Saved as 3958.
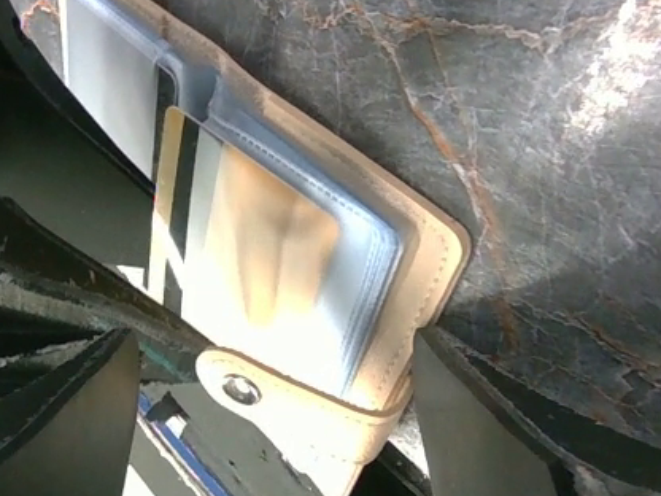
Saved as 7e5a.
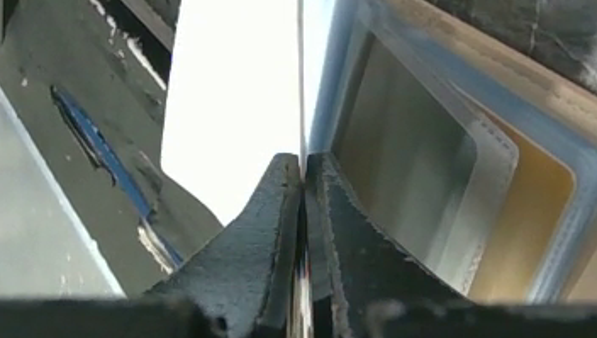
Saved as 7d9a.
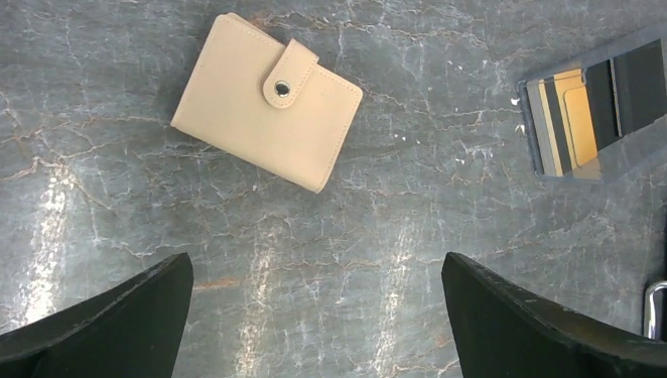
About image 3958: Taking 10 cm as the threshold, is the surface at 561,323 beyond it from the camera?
yes
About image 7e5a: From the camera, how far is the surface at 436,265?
16.6 cm
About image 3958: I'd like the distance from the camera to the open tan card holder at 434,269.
13.9 cm
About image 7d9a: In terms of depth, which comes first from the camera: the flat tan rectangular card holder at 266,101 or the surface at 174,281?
the surface at 174,281
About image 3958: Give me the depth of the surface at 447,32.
12.4 cm
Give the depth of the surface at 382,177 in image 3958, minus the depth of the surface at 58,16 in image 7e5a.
-19.2 cm
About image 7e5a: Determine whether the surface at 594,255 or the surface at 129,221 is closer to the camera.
the surface at 594,255
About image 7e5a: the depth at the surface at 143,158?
29.8 cm
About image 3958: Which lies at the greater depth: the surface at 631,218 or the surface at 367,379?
the surface at 367,379
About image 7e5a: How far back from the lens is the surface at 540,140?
13.7 cm
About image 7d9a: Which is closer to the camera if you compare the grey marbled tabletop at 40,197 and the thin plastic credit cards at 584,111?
the grey marbled tabletop
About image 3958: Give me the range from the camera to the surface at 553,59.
11.2 cm
